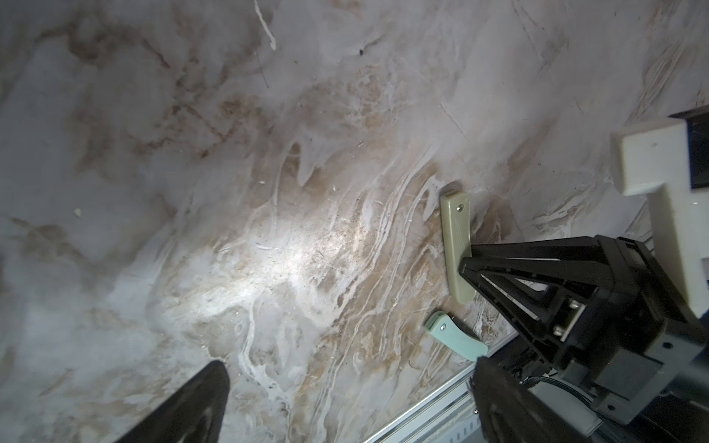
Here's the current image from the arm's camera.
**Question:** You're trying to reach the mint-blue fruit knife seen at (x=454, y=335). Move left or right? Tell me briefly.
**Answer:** Right, judging by the image.

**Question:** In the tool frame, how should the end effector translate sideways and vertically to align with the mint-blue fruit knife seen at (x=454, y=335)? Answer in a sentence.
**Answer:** Go 95 mm right and 94 mm down.

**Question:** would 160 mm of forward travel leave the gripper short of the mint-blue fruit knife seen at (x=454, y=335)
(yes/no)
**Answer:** No

